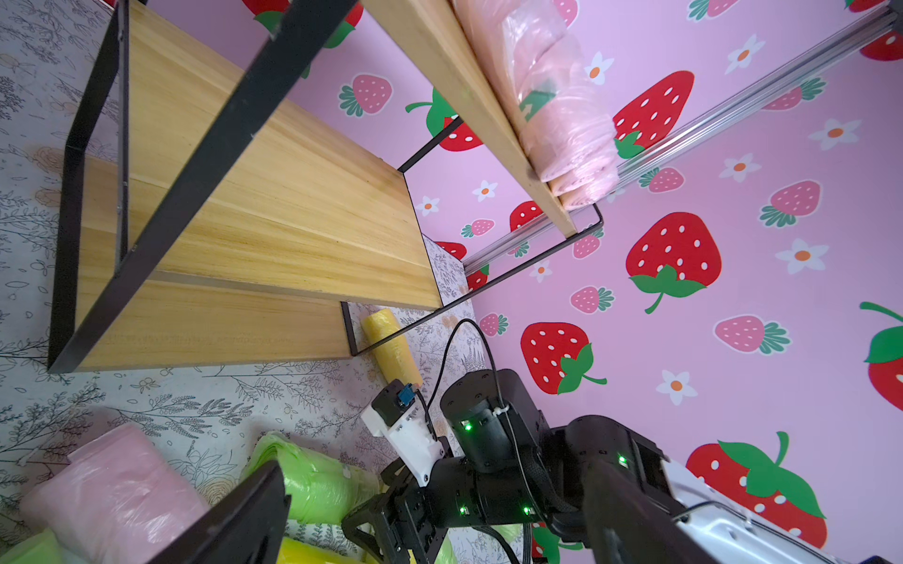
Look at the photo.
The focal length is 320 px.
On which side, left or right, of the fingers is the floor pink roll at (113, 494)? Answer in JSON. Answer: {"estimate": "left"}
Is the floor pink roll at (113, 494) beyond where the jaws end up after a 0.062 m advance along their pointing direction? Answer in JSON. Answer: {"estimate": true}
